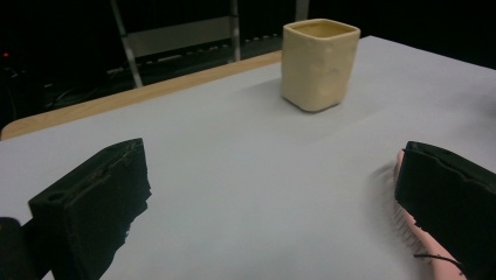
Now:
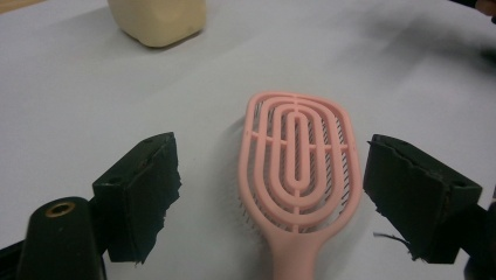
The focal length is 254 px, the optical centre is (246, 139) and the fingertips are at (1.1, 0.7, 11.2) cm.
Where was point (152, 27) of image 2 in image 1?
[313, 98]
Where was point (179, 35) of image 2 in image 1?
[327, 104]
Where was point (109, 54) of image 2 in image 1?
[275, 113]
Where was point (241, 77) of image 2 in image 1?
[376, 138]
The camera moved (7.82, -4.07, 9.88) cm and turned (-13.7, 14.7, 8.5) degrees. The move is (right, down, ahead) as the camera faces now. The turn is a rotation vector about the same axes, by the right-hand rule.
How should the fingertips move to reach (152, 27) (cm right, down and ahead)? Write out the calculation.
Same point in image 1: (313, 98)
Lens distortion: small
With the camera's turn undone = (313, 98) rotated by (13.7, -14.7, -8.5) degrees = (237, 29)
Disparity in x = 237 - 152 = 85 px
Pixels from centre = 237 - 246 = -9 px
Depth = (focal length * move right - pixels from centre * move ahead) / disparity = (254 * 7.82 - (-9) * 9.88) / 85 = (1986.28 - (-88.92)) / 85 = 2075.2 / 85 = 24.4 cm
Right of the camera ≈ -9.2 cm
Down from the camera ≈ -11.0 cm
From the fingertips = (right, down, depth) - fingertips = (-9.2, -11.0, 24.4) - (1.1, 0.7, 11.2) = (-10.3, -11.7, 13.2) cm
Is that point where the fingertips would close? no
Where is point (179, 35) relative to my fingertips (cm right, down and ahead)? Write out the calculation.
Same point in image 1: (327, 104)
Lens distortion: small
With the camera's turn undone = (327, 104) rotated by (13.7, -14.7, -8.5) degrees = (252, 34)
Disparity in x = 252 - 179 = 73 px
Pixels from centre = 252 - 246 = 6 px
Depth = (focal length * move right - pixels from centre * move ahead) / disparity = (254 * 7.82 - 6 * 9.88) / 73 = (1986.28 - 59.28) / 73 = 1927 / 73 = 26.4 cm
Right of the camera = (x - centre x) * depth / focal length = (179 - 246) * 26.4 / 254 = -7.0 cm
Down from the camera = (y - centre y) * depth / focal length = (35 - 139) * 26.4 / 254 = -10.8 cm
From the fingertips = (right, down, depth) - fingertips = (-7.0, -10.8, 26.4) - (1.1, 0.7, 11.2) = (-8.1, -11.5, 15.2) cm
Is that point where the fingertips would close? no
